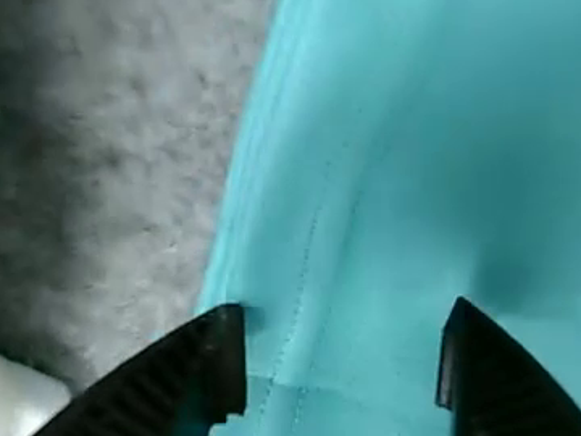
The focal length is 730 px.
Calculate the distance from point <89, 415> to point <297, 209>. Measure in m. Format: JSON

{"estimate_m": 0.047}

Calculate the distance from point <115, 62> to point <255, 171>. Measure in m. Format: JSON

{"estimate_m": 0.029}

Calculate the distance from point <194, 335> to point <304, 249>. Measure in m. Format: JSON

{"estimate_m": 0.024}

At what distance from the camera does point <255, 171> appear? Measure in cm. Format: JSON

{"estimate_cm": 12.3}

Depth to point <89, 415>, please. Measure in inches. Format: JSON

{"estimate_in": 3.9}

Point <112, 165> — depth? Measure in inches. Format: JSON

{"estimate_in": 5.0}

